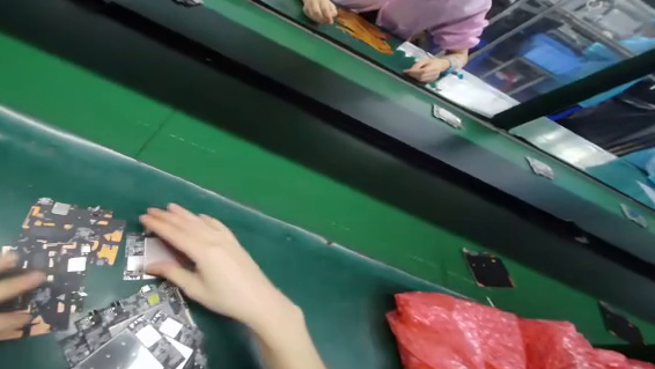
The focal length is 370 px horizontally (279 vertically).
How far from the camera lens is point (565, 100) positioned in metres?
1.12

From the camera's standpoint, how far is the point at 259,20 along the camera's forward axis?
0.73 meters

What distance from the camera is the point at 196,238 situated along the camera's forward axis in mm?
332

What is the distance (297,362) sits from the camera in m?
0.34

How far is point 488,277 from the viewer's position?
0.73m

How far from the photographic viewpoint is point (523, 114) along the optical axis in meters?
1.14

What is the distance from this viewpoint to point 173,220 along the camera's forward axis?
1.148ft

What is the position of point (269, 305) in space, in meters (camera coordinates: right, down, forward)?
(-0.053, 0.134, 0.339)

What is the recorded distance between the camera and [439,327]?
0.51m

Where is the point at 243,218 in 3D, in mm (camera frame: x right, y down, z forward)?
(-103, 55, 458)

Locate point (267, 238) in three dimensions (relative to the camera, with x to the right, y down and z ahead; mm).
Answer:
(-76, 86, 469)

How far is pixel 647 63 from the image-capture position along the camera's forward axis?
1.02 metres
